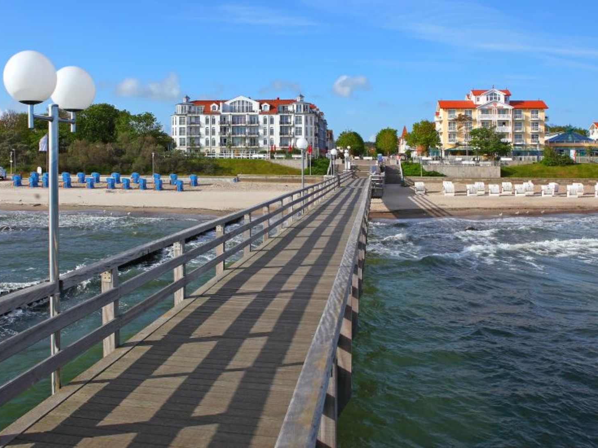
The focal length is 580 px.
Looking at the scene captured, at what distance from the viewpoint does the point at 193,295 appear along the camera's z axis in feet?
25.9

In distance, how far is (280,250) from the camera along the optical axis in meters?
12.0

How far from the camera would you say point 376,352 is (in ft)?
30.1

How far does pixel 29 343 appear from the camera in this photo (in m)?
3.96

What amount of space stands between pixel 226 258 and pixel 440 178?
49.0 meters

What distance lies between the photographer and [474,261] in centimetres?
1906

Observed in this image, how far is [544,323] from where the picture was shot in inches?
451

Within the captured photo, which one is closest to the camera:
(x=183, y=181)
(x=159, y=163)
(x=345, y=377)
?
(x=345, y=377)

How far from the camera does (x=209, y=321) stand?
6.68 metres

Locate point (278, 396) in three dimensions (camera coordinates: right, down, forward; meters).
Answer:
(-0.17, 1.37, 4.58)

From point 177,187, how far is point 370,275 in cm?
3393

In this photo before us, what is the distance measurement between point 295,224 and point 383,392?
9.48 meters

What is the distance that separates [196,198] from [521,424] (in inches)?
1441

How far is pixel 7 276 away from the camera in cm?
1576

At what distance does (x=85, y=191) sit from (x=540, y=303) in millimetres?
41309

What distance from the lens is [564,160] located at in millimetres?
72355

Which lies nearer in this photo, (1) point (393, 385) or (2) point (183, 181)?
(1) point (393, 385)

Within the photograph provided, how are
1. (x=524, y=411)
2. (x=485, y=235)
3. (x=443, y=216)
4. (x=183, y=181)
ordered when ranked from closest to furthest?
(x=524, y=411) → (x=485, y=235) → (x=443, y=216) → (x=183, y=181)

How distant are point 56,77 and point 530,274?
1496 centimetres

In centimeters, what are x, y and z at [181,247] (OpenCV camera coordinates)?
(-145, 29, 709)

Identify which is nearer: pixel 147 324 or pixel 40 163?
pixel 147 324

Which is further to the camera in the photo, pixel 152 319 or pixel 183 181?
pixel 183 181

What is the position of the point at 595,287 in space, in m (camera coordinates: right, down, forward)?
(7.68, 1.65, 15.03)
